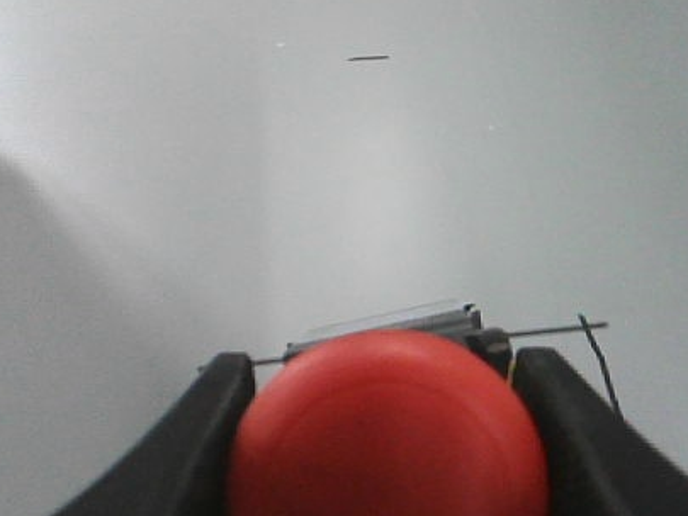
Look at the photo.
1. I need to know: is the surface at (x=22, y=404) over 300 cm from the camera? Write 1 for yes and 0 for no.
0
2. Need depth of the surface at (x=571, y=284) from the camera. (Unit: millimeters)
approximately 1409 mm
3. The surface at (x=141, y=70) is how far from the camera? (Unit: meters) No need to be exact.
approximately 1.82 m
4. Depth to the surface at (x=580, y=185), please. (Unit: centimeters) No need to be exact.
approximately 155 cm
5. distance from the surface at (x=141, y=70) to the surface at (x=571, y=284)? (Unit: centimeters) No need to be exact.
approximately 102 cm
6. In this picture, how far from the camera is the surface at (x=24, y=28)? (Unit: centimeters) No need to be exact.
approximately 194 cm
